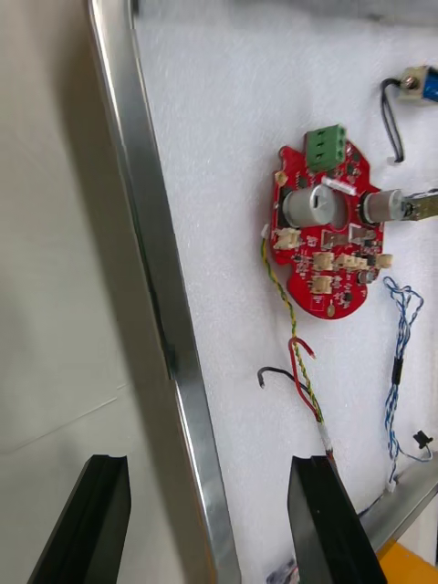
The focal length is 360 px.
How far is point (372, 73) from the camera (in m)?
0.205
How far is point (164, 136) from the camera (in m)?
0.139
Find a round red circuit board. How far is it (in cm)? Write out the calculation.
Pixel: (346, 293)
Opposite edges: (326, 172), (326, 318)
Apparent size = 318 − 172 = 146 px
True size ≈ 8.2 cm
Depth = focal length × true size / apparent size = 360 × 8.2 / 146 = 20.2 cm
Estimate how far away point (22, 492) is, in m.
0.132
